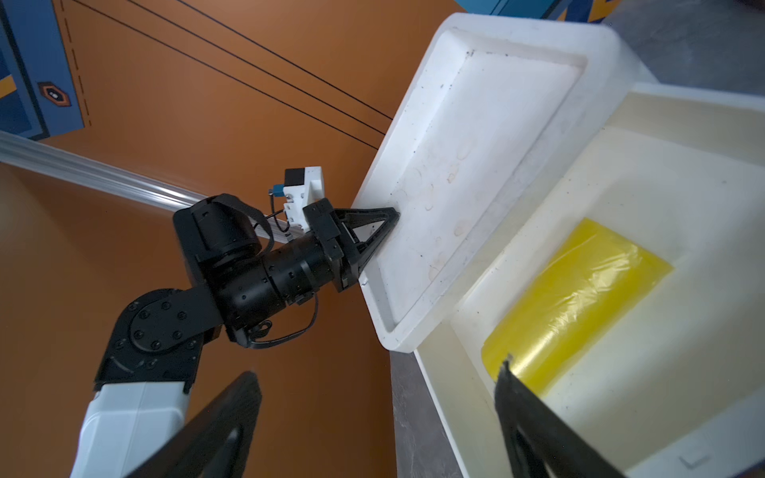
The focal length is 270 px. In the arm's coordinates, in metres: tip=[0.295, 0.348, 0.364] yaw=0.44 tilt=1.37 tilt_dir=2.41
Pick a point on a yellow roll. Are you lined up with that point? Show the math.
Yellow roll: pixel (601, 273)
Going straight down, the gripper lands at: (641, 420)
Error right in the image ≈ 0.032 m (measured parallel to the ground, though from here the point appears left of the landing spot)
Error up in the image ≈ 0.068 m
Image right, in the arm's axes = (cos(yaw), sin(yaw)) = (cos(0.44), sin(0.44)) = (0.905, 0.426)
Image up, in the arm's axes = (-sin(yaw), cos(yaw)) = (-0.426, 0.905)
Move = error right · image right + error up · image up = 0.032 · (0.905, 0.426) + 0.068 · (-0.426, 0.905) = (0.000, 0.075) m
Goal = tip + move = (0.295, 0.348) + (0.000, 0.075) = (0.295, 0.423) m
Length of the move = √(0.000² + 0.075²) = 0.075 m
Lined up (within 0.02 m)? 0.075 ≥ 0.02, so no
